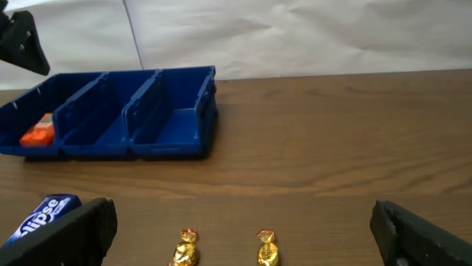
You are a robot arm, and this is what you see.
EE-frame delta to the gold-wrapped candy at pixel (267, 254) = right: 2 cm; down: 15 cm; forward: 9 cm
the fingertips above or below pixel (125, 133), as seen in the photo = below
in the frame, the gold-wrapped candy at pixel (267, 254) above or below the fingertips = below
